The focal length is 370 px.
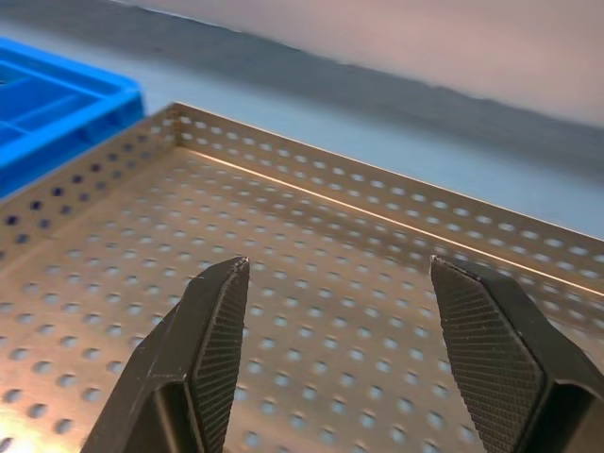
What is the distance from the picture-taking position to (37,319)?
21.2 cm

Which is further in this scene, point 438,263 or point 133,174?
point 133,174

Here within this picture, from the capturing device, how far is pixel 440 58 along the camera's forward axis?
1.612ft

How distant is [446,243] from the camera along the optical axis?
28.4 cm

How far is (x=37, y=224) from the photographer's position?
0.785 ft

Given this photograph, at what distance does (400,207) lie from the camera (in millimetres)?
287

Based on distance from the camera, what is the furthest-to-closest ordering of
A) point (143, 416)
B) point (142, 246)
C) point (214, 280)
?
point (142, 246) > point (214, 280) > point (143, 416)

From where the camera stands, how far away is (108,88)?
1.027ft

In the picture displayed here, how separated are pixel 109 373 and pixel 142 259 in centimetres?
8.0

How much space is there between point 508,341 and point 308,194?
250 millimetres

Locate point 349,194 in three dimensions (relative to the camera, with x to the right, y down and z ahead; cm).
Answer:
(4.4, -2.4, 30.0)

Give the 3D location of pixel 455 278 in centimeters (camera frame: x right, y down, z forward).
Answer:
(3.8, 1.3, 8.9)

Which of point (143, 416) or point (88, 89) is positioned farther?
point (88, 89)

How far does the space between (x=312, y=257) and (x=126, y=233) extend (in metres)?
0.13

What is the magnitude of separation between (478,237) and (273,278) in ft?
0.51

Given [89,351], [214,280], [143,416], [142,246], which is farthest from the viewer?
[142,246]

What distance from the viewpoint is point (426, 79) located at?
50.0 cm

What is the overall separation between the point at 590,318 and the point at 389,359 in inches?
5.82

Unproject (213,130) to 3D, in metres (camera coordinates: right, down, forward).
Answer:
(-0.069, -0.081, 0.319)

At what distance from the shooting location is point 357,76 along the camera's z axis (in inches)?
19.42

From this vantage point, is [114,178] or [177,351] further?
[114,178]

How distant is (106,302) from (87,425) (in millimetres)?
71

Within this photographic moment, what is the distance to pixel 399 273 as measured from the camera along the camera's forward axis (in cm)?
26.1
